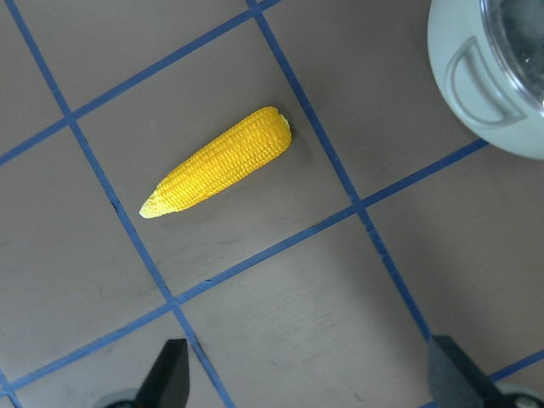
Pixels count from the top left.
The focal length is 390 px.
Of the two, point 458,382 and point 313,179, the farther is point 313,179.
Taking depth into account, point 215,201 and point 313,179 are 11.2 centimetres apart.
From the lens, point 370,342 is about 44.0 centimetres away.
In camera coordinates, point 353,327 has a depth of 44.0 centimetres.
